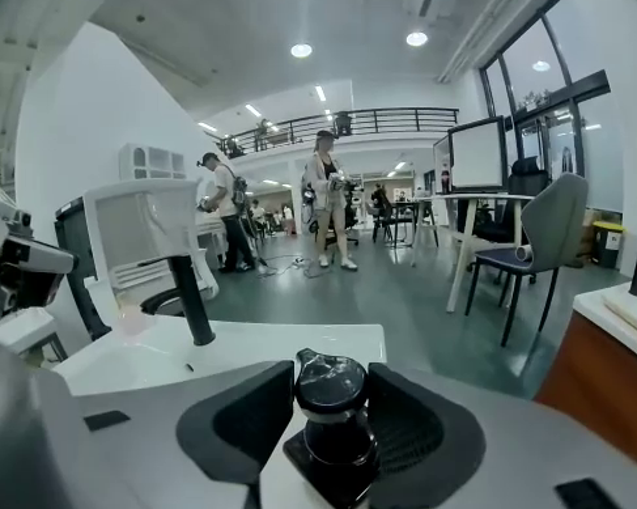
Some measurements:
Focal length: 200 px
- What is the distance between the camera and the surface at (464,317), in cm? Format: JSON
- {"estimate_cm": 102.3}
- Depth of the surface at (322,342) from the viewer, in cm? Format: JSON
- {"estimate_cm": 32.8}
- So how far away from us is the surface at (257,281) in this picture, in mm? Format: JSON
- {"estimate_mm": 2273}
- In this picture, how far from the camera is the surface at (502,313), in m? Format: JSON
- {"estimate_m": 0.947}
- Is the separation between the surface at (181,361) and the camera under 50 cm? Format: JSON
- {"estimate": true}
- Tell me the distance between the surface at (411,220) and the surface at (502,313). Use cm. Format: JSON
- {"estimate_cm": 230.2}
